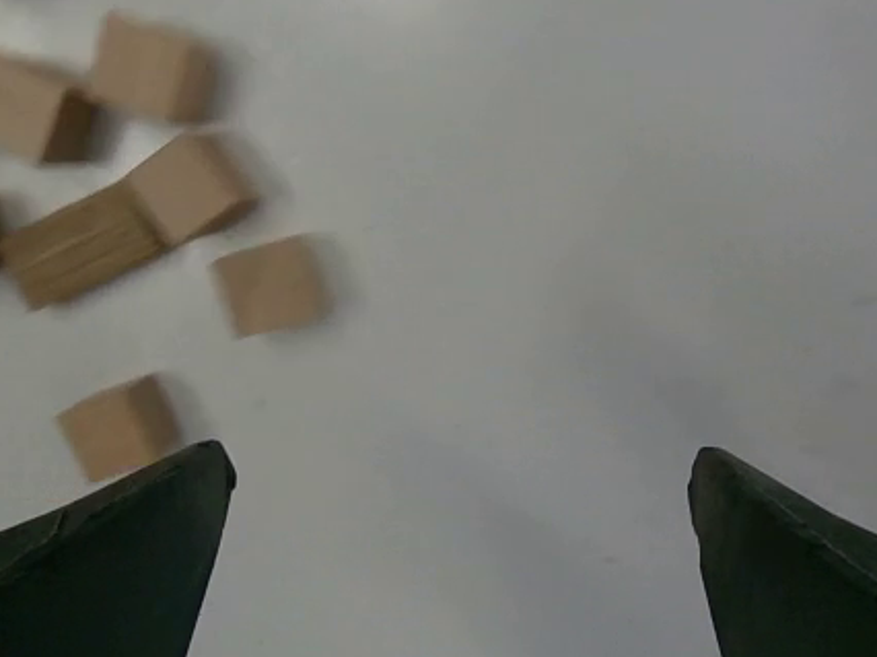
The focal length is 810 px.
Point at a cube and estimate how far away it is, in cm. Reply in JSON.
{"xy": [120, 429], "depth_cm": 32.8}
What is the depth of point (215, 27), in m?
0.315
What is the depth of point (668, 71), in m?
0.322
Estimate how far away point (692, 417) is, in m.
0.355
